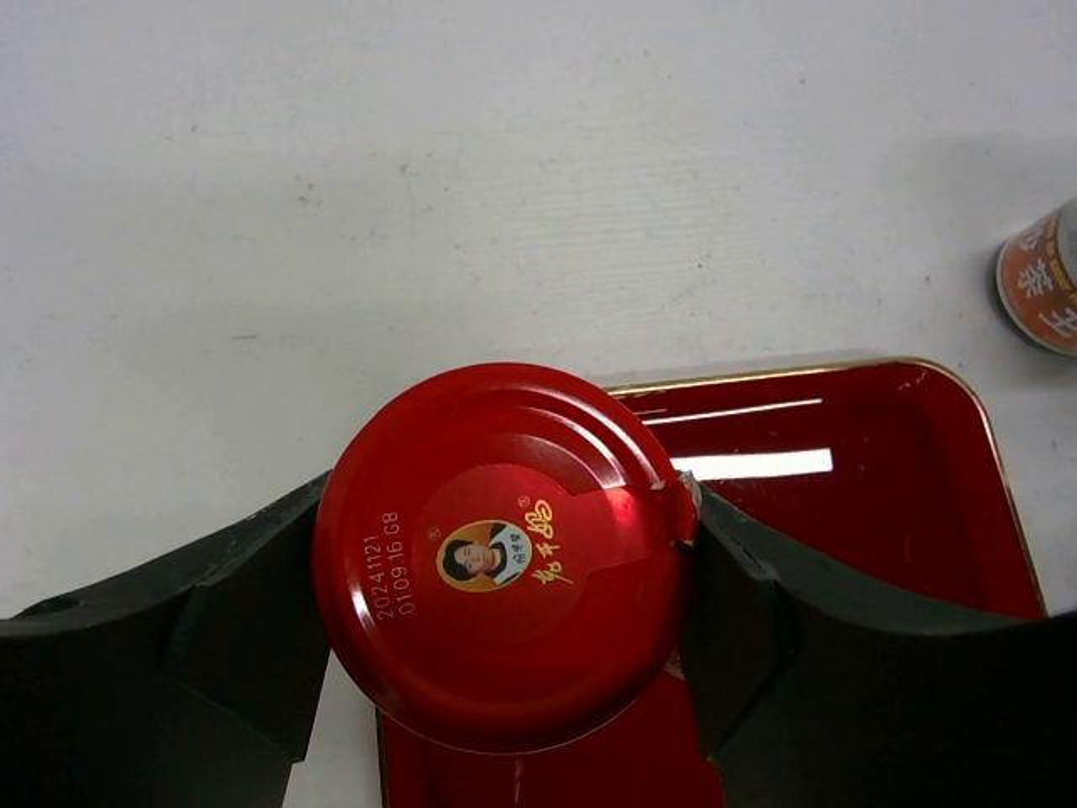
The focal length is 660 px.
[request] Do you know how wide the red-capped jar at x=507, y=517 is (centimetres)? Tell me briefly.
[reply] 6.3 centimetres or so.
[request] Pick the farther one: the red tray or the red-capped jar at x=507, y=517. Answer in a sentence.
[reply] The red tray is further away.
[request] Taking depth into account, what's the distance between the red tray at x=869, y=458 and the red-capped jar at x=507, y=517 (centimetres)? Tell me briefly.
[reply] 20.8 centimetres or so.
